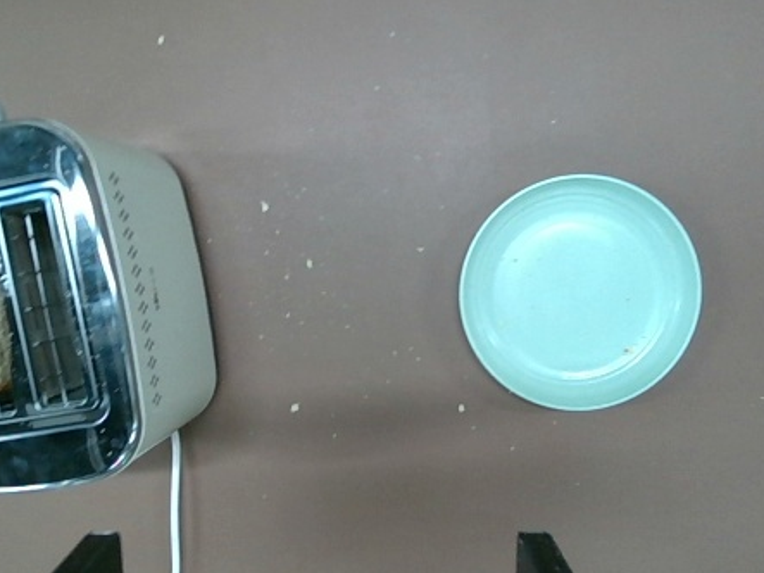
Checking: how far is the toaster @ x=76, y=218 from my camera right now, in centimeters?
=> Looks like 43.2 centimeters.
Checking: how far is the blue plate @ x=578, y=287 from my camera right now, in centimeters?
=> Looks like 57.2 centimeters.
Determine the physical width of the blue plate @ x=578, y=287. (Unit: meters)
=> I'd say 0.199 meters.
